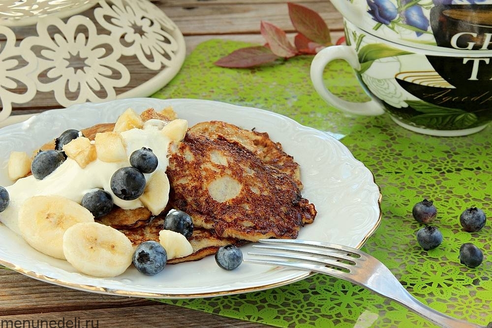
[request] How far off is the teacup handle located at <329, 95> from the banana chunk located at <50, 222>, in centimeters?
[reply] Around 21.2 centimeters, point to point.
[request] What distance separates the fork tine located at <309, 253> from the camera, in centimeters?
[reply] The camera is 40.2 centimeters from the fork tine located at <309, 253>.
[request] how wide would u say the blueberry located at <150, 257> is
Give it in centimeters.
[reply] Looks like 1.5 centimeters.
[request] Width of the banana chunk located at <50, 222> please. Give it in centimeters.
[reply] Somewhere near 3.1 centimeters.
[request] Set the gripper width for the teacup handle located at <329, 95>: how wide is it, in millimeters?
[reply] Roughly 29 millimeters.
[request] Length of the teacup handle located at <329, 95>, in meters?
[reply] Roughly 0.047 meters.
